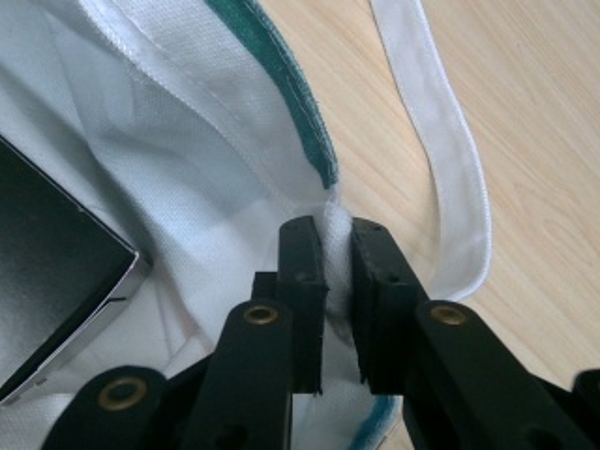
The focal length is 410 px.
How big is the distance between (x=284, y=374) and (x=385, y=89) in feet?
0.577

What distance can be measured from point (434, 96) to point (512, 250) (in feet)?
0.288

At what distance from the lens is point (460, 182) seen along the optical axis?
0.658 ft

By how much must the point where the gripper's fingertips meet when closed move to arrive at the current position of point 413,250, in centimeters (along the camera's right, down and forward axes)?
(4.6, 0.5, 7.9)

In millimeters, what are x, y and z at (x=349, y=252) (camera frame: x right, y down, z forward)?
(12, 6, 98)

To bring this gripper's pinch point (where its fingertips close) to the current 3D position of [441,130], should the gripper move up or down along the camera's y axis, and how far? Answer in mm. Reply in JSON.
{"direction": "up", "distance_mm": 53}

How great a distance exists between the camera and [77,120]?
0.147 metres

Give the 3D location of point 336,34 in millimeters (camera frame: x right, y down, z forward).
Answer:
(18, -94, 200)

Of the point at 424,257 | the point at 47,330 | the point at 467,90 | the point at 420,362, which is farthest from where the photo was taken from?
the point at 467,90

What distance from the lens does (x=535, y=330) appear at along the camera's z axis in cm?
20.4

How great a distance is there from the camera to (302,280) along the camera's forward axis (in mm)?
79

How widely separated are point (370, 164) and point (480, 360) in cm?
14.2

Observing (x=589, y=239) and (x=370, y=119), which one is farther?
(x=589, y=239)

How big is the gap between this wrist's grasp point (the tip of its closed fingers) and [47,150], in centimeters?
10.5

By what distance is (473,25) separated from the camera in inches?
9.05

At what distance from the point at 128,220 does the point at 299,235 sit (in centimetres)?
7.7

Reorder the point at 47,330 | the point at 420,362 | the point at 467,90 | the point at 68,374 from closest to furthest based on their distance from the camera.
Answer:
the point at 420,362 < the point at 47,330 < the point at 68,374 < the point at 467,90

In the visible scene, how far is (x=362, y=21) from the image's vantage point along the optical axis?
0.206 meters

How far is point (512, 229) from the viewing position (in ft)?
0.695

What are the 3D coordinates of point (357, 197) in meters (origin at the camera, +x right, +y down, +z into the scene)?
(0.026, -0.013, 0.187)

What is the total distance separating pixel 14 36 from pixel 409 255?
18.2 centimetres

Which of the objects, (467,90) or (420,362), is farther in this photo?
(467,90)

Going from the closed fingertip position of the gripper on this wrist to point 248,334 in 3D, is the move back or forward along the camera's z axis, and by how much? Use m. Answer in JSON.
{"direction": "back", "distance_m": 0.047}

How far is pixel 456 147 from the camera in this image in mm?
201

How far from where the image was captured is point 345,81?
0.197 meters

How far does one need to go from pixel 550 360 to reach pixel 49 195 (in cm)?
22.7

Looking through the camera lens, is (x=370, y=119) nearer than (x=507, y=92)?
Yes
